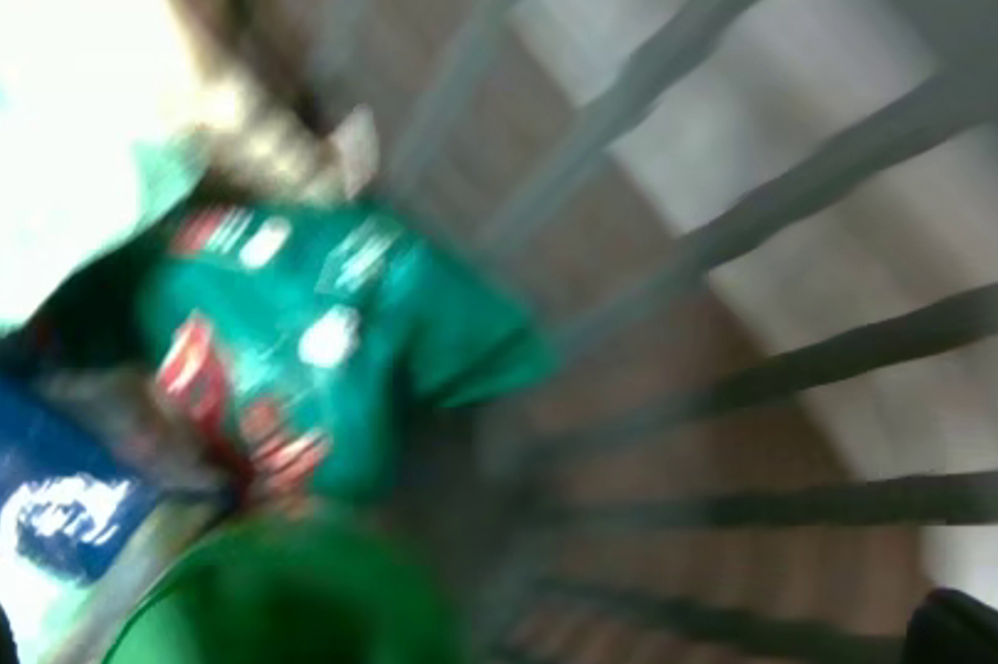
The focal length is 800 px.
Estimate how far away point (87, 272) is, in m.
0.216
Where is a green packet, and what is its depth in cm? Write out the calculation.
Position in the image: (319, 327)
Opposite edges: (191, 418), (431, 244)
Size in pixels = sqrt((431 - 191)^2 + (418 - 244)^2) = 296 px
Real size ≈ 8.2 cm
Depth = focal length * real size / size in pixels = 800 * 8.2 / 296 = 22.2 cm
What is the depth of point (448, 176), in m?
0.240
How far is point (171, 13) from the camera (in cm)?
19.2
